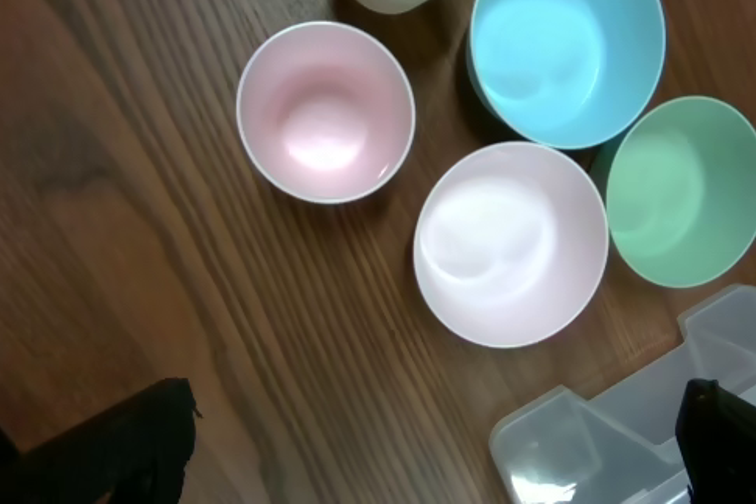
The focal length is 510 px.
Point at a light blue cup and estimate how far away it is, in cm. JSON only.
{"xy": [568, 35], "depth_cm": 32.4}
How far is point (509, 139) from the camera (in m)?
0.326
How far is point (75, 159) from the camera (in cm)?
27.0
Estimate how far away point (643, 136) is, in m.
0.346
